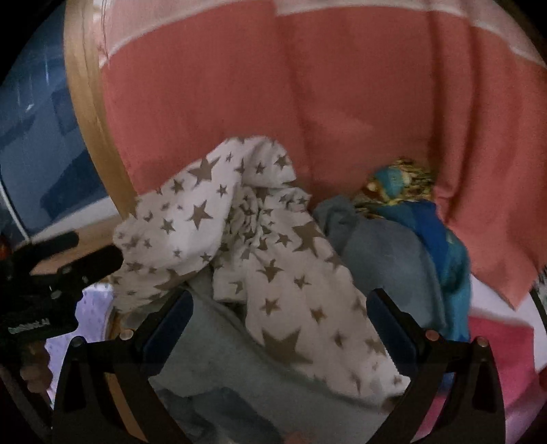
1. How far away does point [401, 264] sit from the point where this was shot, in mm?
151 mm
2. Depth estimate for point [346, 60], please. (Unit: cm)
14.3 cm
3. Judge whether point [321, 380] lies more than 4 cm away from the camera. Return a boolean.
true
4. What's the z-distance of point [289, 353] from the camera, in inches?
3.9 in
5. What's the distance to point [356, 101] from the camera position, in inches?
7.1 in
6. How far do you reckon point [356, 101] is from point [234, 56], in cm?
13.0 cm
